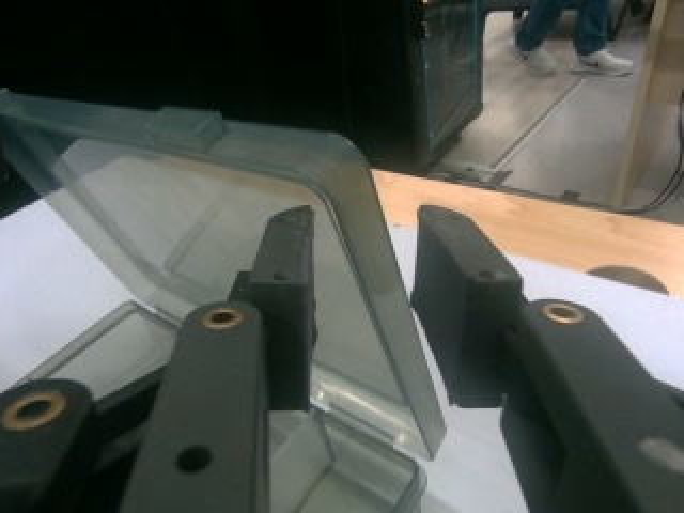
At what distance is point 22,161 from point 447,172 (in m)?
1.73

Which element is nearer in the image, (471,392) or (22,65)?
(471,392)

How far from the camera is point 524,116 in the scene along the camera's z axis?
208.8cm

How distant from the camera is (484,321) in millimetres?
77

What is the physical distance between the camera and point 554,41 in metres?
2.86

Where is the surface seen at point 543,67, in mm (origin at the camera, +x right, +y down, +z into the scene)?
(1069, -1003, 2469)

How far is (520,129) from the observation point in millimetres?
1996

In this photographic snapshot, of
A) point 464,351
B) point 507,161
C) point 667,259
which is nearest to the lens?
point 464,351

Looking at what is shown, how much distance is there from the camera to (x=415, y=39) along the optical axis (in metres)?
1.37

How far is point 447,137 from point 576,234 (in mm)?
1580

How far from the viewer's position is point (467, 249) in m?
0.09

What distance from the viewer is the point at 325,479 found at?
208mm

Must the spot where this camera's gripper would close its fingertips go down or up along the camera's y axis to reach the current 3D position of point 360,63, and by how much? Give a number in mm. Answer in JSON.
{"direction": "up", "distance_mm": 577}

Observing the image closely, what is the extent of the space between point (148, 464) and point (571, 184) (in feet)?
5.81

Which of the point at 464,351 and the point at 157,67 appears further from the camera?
the point at 157,67

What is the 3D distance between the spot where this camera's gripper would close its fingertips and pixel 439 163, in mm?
1839

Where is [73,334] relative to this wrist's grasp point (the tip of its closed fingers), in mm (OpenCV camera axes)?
(-195, 48, 208)

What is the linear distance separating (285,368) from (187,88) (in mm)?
1053

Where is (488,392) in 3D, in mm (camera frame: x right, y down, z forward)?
(25, 23, 81)

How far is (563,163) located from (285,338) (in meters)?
1.87

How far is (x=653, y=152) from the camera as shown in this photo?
156.8 centimetres

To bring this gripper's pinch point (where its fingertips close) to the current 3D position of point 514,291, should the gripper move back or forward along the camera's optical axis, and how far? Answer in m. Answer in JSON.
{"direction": "back", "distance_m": 0.036}

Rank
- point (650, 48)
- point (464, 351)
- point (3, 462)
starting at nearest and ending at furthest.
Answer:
point (3, 462)
point (464, 351)
point (650, 48)

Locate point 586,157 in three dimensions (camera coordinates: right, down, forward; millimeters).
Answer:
(901, -367, 1722)

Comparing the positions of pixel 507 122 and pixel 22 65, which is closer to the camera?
pixel 22 65

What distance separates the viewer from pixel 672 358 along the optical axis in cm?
23.1

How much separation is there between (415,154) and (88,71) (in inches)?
39.43
